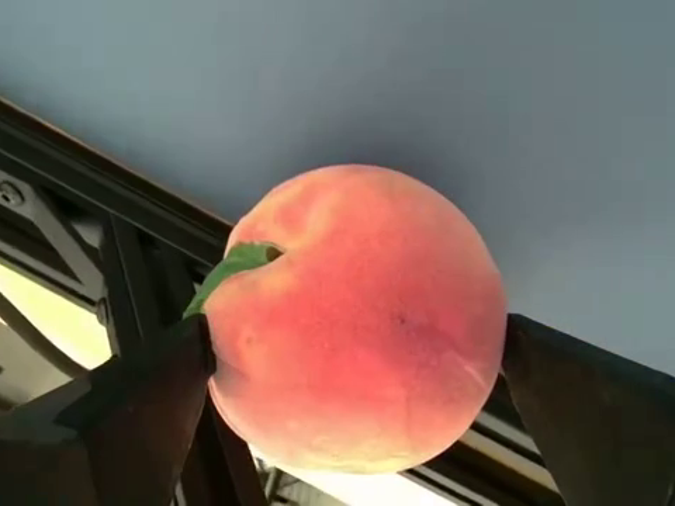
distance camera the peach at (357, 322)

92 mm

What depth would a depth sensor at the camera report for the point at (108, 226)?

141 mm

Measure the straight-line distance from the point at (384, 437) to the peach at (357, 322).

25 mm

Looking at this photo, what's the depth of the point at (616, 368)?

76 mm

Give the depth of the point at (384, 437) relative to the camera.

94 mm

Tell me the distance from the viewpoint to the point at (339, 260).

94 mm

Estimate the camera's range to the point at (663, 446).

63 mm

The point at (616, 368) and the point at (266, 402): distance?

65 mm

